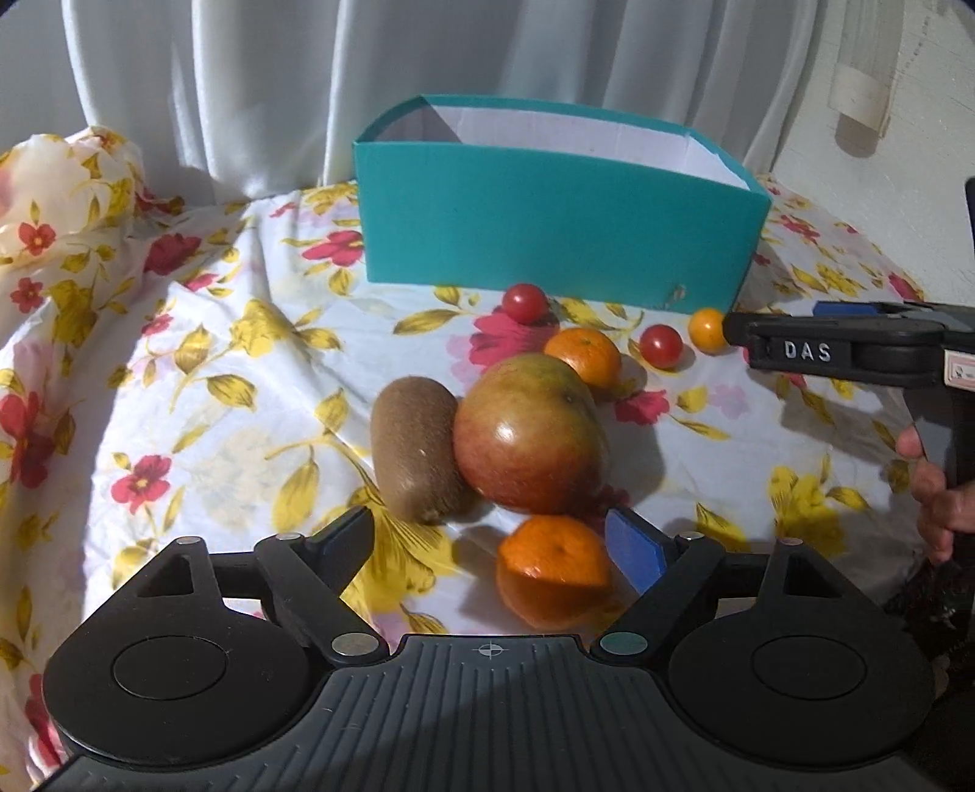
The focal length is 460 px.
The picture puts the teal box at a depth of 268 mm.
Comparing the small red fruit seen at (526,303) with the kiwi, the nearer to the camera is the kiwi.
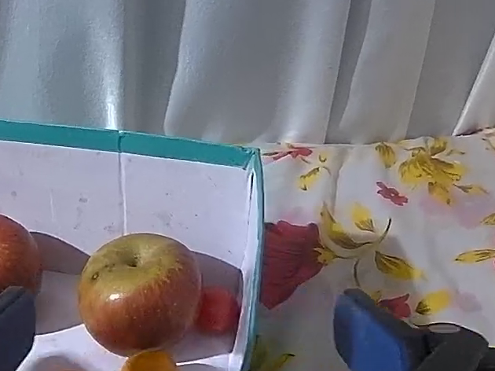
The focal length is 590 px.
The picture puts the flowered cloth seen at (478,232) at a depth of 426 mm.
